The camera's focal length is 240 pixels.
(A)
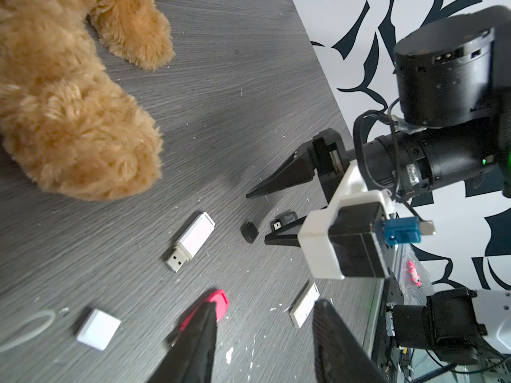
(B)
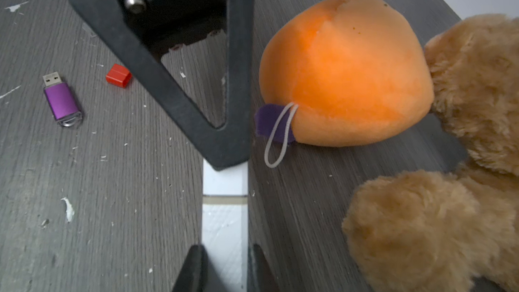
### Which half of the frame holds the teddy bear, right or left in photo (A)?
Left.

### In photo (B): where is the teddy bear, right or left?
Right.

